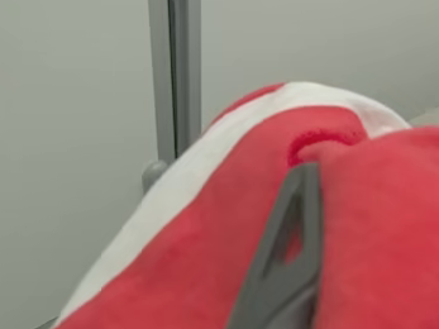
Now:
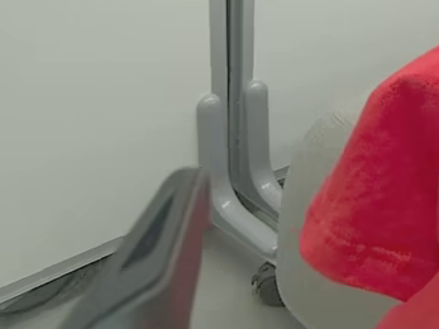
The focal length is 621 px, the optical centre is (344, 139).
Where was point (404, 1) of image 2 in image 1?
[354, 49]
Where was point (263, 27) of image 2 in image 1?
[210, 89]
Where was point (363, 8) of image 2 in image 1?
[313, 59]
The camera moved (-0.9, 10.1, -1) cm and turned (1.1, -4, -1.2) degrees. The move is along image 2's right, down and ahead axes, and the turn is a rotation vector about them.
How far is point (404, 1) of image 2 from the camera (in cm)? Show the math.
Same point in image 1: (354, 49)
Lens distortion: small
Without the rotation = (354, 49) rotated by (-1.1, 4, 1.2) degrees = (399, 62)
Shift in y = 62 - 1 = 61 px
Pixels from centre = 62 - 139 = -77 px
Depth = (focal length · move down - pixels from centre · move ahead) / shift = (621 · 10.1 - (-77) · (-1)) / 61 = (6272.1 - 77) / 61 = 6195.1 / 61 = 101.6 cm
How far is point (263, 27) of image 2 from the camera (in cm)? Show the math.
Same point in image 1: (210, 89)
Lens distortion: small
Without the rotation = (210, 89) rotated by (-1.1, 4, 1.2) degrees = (256, 99)
Shift in y = 99 - 27 = 72 px
Pixels from centre = 99 - 139 = -40 px
Depth = (focal length · move down - pixels from centre · move ahead) / shift = (621 · 10.1 - (-40) · (-1)) / 72 = (6272.1 - 40) / 72 = 6232.1 / 72 = 86.6 cm
